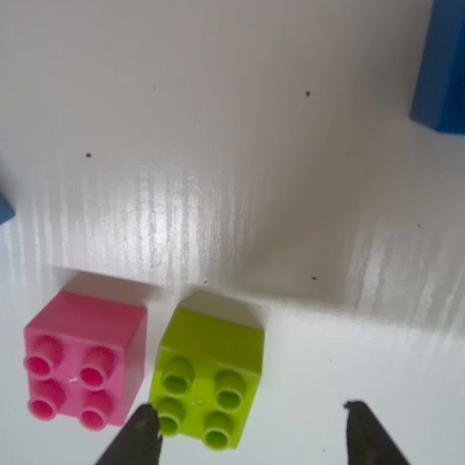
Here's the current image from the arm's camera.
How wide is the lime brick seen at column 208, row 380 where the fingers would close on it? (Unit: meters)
Roughly 0.032 m.
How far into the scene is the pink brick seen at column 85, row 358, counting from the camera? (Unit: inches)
Roughly 4.5 in.
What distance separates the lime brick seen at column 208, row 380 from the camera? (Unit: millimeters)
Roughly 113 mm.
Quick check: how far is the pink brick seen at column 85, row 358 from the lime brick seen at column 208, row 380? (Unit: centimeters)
Roughly 3.9 cm.
